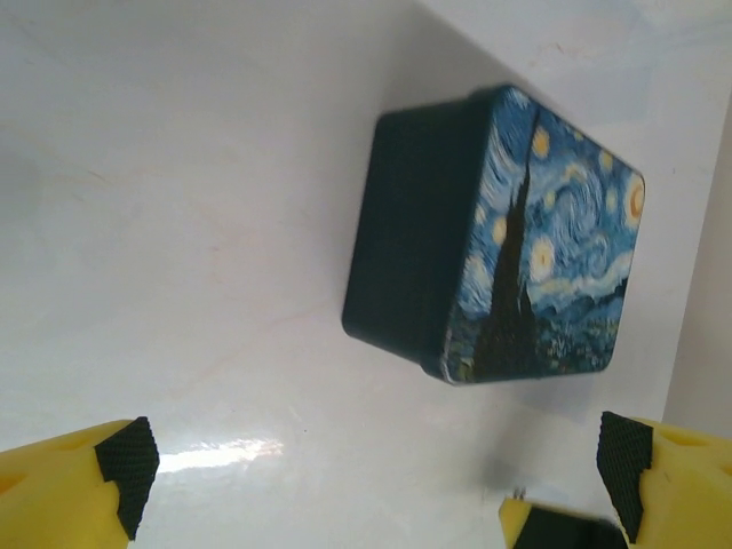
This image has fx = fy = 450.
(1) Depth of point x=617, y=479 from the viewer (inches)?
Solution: about 3.4 inches
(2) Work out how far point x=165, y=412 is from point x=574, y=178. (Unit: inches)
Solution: about 8.7 inches
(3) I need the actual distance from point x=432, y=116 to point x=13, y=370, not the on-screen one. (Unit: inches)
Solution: about 7.5 inches
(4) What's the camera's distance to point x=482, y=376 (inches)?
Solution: about 7.9 inches
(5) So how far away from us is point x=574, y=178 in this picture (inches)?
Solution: about 8.9 inches
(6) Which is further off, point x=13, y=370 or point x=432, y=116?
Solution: point x=432, y=116
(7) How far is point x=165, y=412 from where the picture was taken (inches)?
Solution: about 7.4 inches
